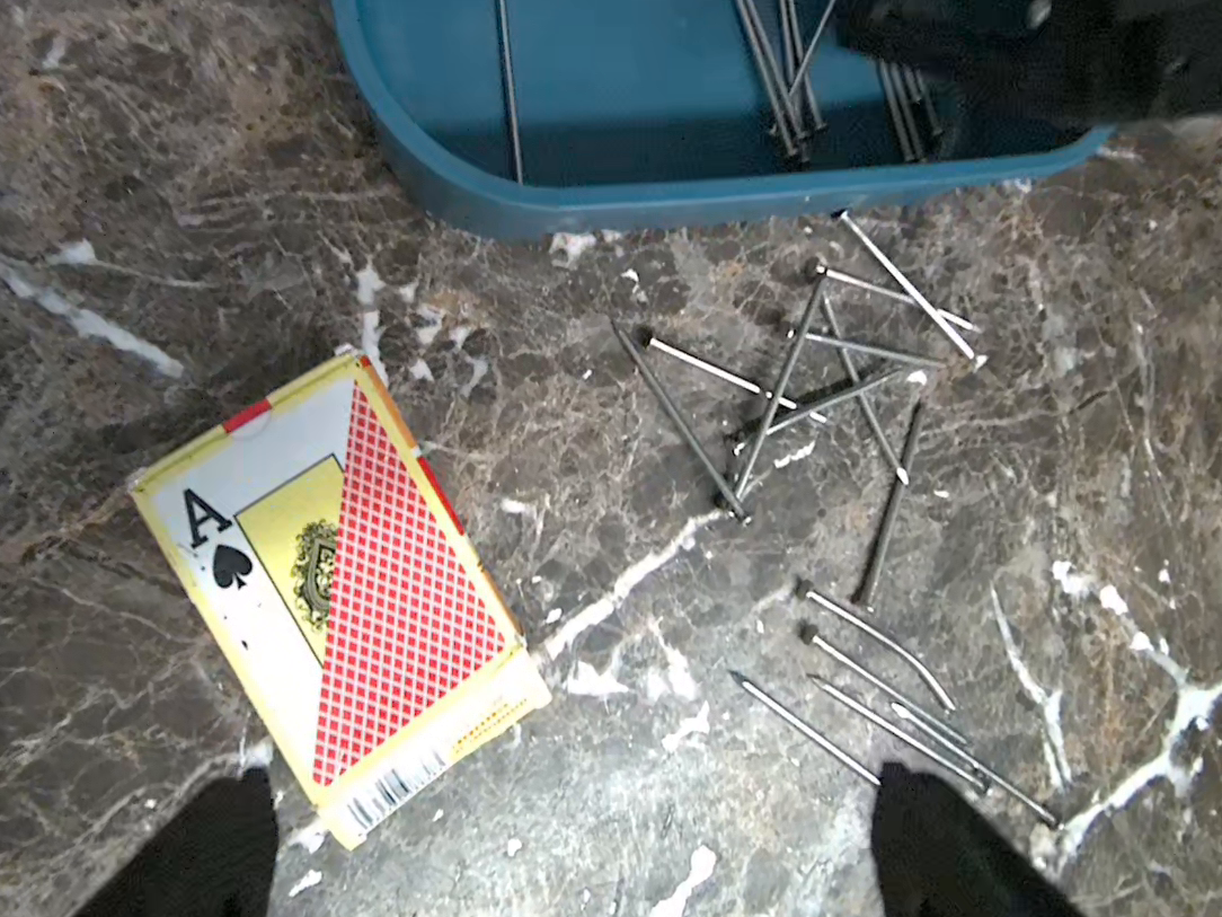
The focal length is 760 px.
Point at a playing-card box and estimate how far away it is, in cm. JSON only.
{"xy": [298, 512], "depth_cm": 20.1}
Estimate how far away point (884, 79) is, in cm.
28.8
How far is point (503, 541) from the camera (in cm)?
23.3
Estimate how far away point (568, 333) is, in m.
0.247
